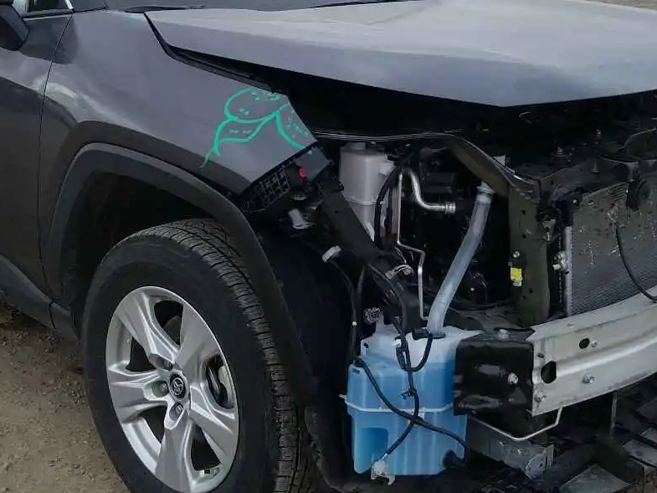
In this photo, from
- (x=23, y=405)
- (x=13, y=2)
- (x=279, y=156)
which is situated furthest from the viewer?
(x=23, y=405)

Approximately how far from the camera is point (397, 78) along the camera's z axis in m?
2.52

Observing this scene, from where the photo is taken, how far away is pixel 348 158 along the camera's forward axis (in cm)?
265

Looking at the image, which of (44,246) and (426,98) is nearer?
(426,98)

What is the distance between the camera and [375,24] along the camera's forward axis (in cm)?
301

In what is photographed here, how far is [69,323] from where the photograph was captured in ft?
10.8

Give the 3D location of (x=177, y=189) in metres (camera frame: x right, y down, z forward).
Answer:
(-0.39, -0.15, 2.73)

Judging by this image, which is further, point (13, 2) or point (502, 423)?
point (13, 2)

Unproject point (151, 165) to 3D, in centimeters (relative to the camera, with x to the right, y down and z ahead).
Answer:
(-46, -21, 277)

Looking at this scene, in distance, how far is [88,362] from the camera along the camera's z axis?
3171 millimetres

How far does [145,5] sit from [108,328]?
3.10ft

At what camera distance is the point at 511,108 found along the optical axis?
268cm

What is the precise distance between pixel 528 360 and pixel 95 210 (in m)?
1.34

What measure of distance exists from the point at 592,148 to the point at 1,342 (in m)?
2.52

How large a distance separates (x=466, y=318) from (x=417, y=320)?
130mm

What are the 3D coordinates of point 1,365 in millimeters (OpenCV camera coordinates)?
(-1242, 450, 4066)

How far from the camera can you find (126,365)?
311 centimetres

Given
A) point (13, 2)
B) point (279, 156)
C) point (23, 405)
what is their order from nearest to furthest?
point (279, 156)
point (13, 2)
point (23, 405)

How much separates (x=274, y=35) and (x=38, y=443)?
165cm

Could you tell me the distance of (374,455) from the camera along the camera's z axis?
257cm

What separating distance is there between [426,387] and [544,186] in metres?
0.56

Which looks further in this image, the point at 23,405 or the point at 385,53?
the point at 23,405

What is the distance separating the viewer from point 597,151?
283 centimetres
